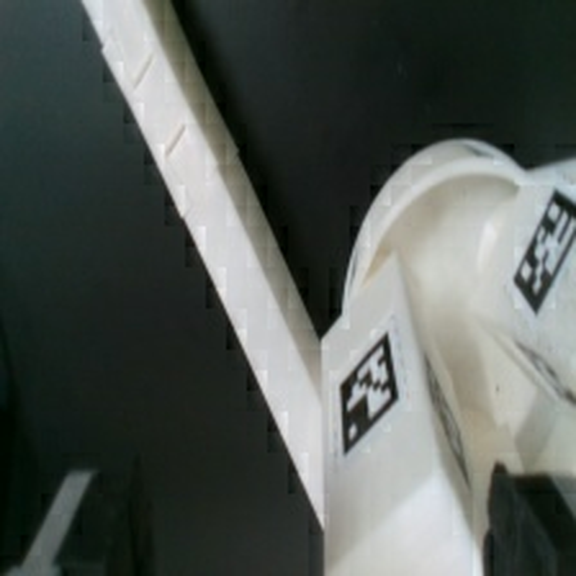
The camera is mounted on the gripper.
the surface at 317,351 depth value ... 0.197 metres
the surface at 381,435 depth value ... 0.117 metres
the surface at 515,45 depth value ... 0.171 metres
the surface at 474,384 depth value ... 0.189 metres
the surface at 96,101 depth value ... 0.208 metres
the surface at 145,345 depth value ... 0.226 metres
